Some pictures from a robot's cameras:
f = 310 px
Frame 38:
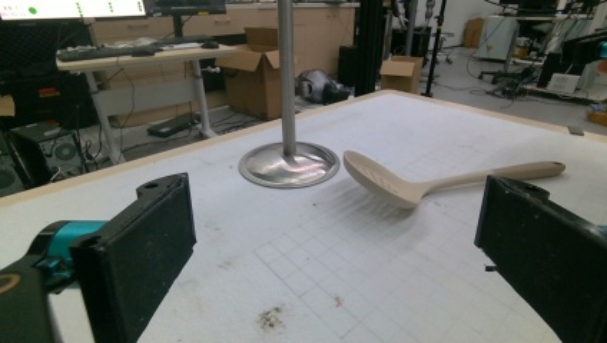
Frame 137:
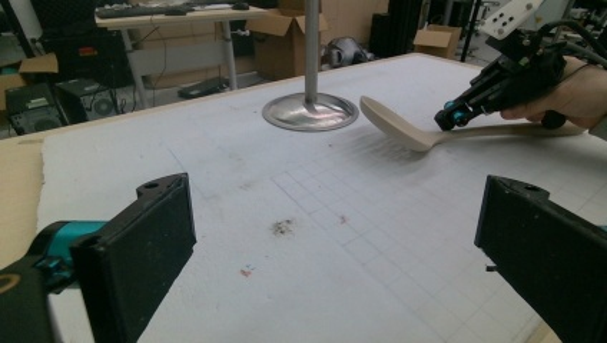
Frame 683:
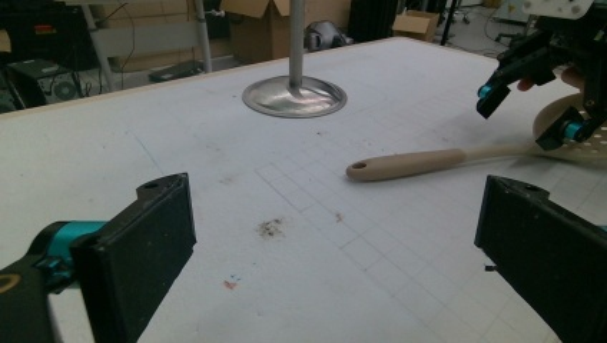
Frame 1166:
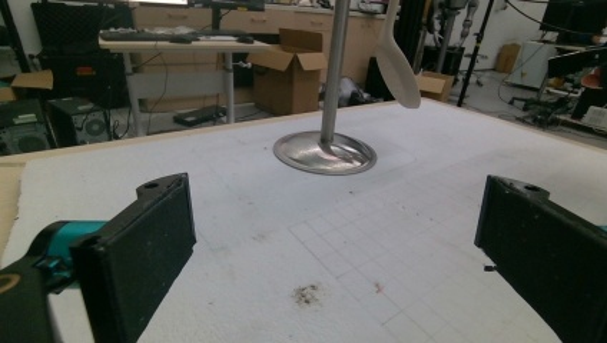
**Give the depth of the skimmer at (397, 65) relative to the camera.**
0.4 m, roughly.

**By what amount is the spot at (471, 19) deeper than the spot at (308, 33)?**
0.9 m more distance.

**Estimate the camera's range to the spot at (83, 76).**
2.2 m.

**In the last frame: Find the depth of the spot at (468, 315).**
Roughly 0.2 m.

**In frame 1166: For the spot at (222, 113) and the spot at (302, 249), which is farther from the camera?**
The spot at (222, 113) is further.

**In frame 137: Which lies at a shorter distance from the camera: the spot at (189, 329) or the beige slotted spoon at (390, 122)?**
The spot at (189, 329).

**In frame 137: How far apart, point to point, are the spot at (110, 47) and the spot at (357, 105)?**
Around 2.5 m.

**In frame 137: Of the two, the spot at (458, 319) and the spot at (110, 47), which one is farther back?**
The spot at (110, 47).

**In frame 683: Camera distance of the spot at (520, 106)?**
Depth: 0.5 m.

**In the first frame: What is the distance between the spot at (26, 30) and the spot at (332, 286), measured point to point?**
My estimate is 2.8 m.

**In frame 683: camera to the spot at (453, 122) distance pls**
Depth: 0.4 m.

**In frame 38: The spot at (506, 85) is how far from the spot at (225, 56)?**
It comes to 3.0 m.

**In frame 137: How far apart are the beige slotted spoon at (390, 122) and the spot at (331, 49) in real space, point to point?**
Just about 2.4 m.

